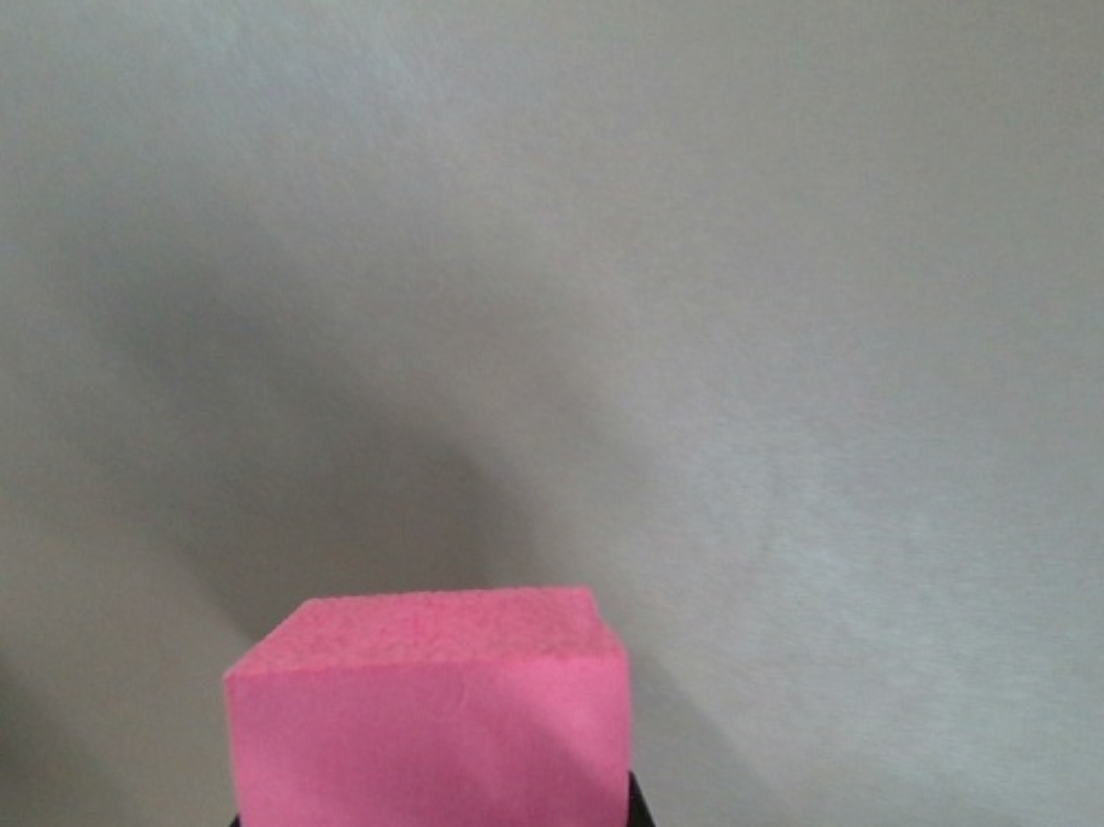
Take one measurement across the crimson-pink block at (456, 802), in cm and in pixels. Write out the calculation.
True span ~ 5.5 cm
Edges: (238, 802), (625, 802)
Apparent span = 625 - 238 = 387 px
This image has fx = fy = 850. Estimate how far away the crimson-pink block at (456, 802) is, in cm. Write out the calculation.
Depth = focal length * true span / apparent span = 850 * 5.5 / 387 = 12.1 cm
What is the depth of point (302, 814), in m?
0.121
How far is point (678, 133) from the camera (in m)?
0.224
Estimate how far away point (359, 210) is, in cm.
23.4
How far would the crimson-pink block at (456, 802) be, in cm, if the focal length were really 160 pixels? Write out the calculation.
Depth = focal length * true span / apparent span = 160 * 5.5 / 387 = 2.3 cm
